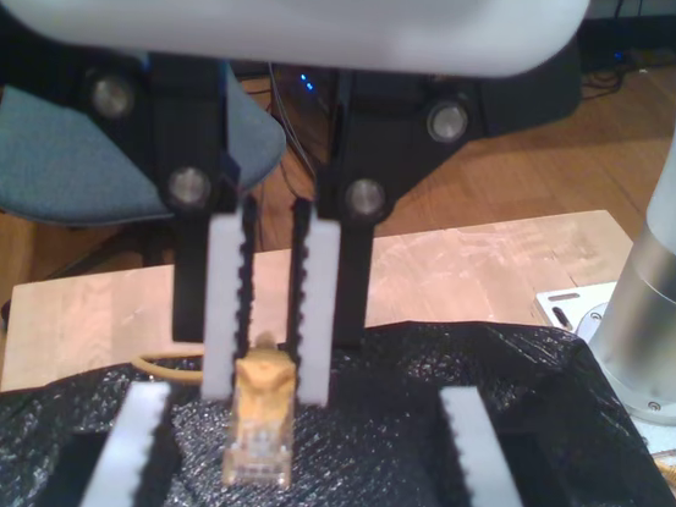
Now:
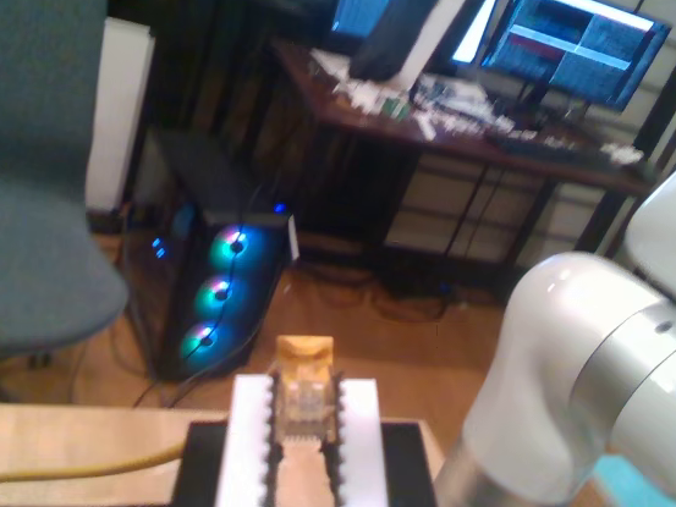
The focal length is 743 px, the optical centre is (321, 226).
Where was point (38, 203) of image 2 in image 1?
hidden
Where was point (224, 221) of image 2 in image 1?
hidden
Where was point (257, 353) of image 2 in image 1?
hidden
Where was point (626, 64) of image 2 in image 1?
out of view
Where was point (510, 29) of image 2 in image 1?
out of view
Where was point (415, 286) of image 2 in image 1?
[584, 61]
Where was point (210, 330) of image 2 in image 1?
hidden
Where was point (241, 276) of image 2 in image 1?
hidden
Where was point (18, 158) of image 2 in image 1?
hidden
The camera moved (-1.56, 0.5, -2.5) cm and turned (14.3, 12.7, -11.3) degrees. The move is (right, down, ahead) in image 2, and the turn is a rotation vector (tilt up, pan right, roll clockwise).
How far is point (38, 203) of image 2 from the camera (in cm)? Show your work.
Same point in image 1: hidden, so can't triangulate
Estimated depth ≈ 147.5 cm
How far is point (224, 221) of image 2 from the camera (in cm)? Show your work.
Same point in image 1: hidden, so can't triangulate
Estimated depth ≈ 165.9 cm
